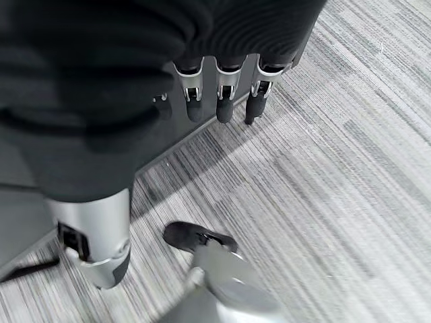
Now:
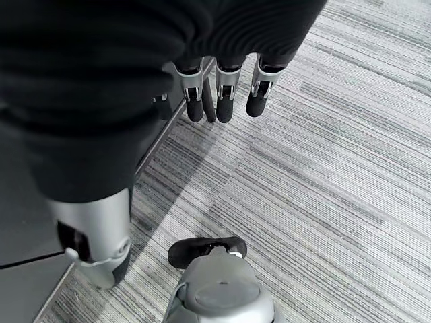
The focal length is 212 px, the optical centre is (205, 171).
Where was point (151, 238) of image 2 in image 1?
[154, 208]
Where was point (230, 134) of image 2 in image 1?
[260, 142]
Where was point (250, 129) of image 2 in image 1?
[281, 144]
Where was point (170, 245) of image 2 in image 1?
[168, 221]
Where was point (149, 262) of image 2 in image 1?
[144, 228]
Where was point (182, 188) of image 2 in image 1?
[197, 174]
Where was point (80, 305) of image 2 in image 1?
hidden
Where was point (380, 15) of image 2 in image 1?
out of view
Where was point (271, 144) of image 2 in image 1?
[296, 166]
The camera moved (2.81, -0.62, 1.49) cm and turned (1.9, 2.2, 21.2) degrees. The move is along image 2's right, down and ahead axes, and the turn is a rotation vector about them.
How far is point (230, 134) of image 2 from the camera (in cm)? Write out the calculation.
In image 1: (260, 142)
Lens distortion: small
Corrected for the turn = (260, 142) rotated by (-1.9, -2.2, -21.2) degrees = (239, 133)
Parallax in x = 239 - 230 = 9 px, too small to triangulate
Depth ~ 58.9 cm
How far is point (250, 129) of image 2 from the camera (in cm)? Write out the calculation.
In image 1: (281, 144)
Lens distortion: small
Corrected for the turn = (281, 144) rotated by (-1.9, -2.2, -21.2) degrees = (258, 128)
Parallax in x = 258 - 250 = 8 px, too small to triangulate
Depth ~ 58.4 cm
